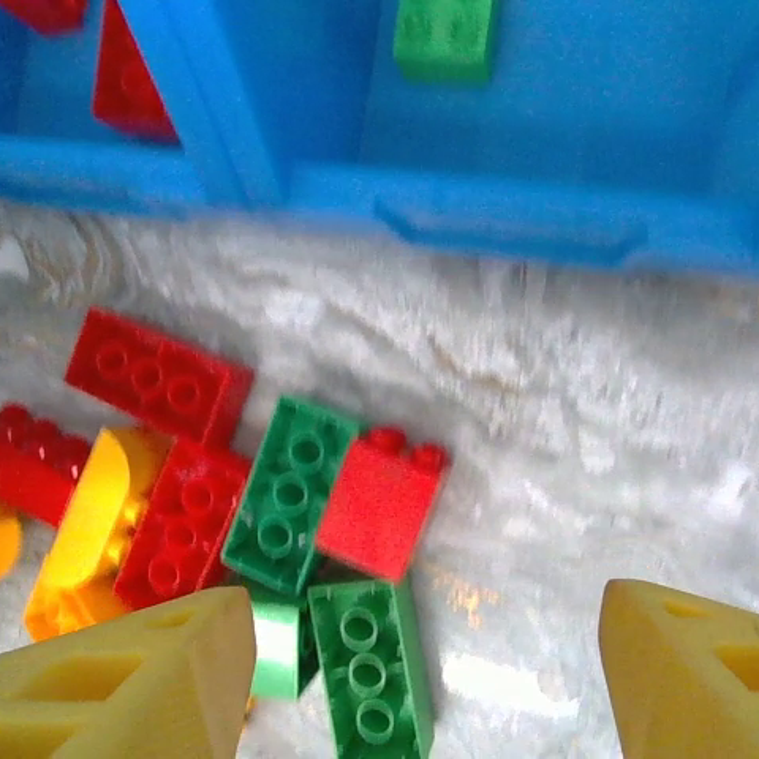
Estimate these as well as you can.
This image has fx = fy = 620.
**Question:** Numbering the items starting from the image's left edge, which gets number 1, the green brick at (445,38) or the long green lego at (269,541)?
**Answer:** the long green lego

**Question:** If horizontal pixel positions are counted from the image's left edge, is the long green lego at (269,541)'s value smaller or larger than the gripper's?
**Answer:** smaller

